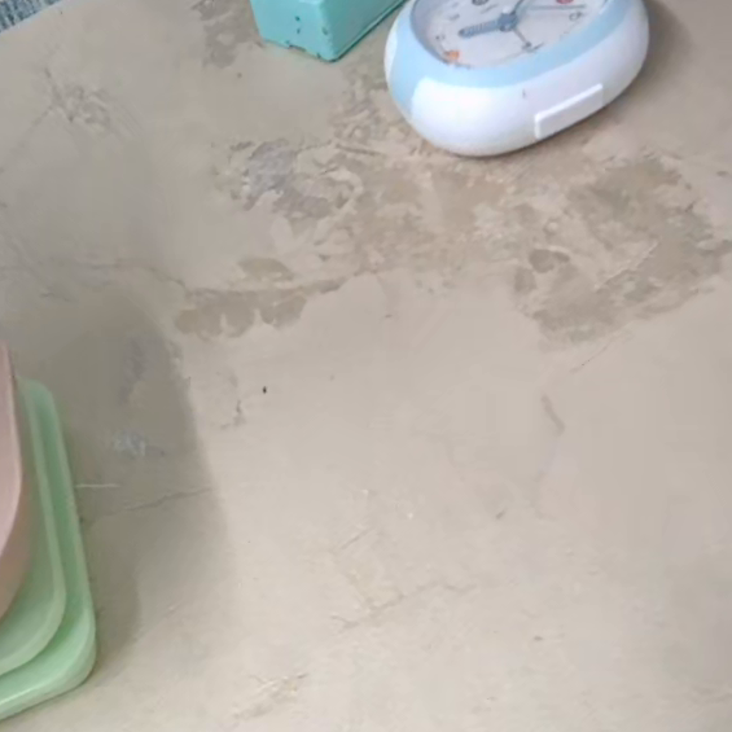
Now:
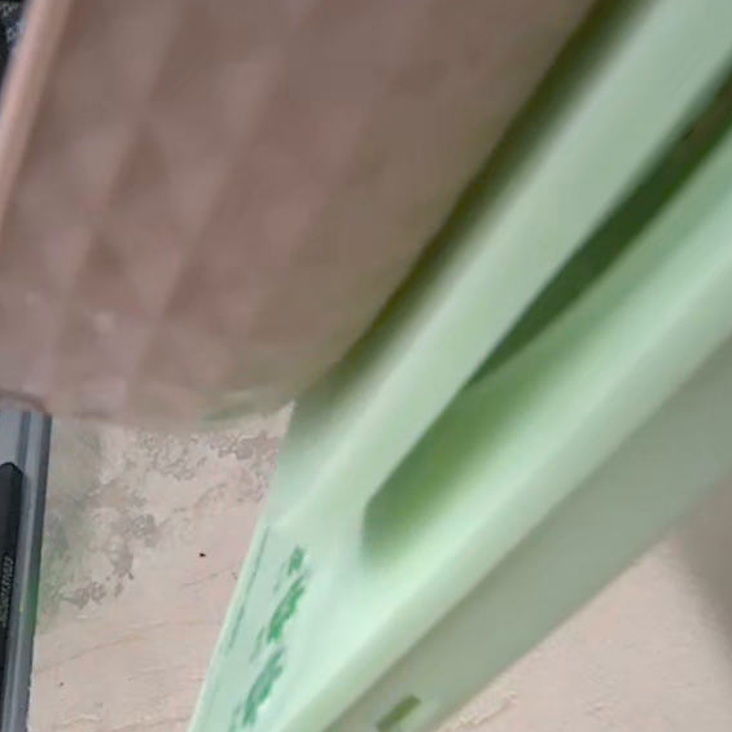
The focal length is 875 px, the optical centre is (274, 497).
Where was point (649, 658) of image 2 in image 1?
[214, 566]
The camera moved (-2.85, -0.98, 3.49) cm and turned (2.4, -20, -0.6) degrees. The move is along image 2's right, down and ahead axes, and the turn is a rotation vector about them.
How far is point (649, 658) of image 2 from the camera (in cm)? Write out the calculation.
In image 1: (214, 566)
Lens distortion: small, but non-square pixels can throw off triangulation
Depth by eye ~ 27.0 cm
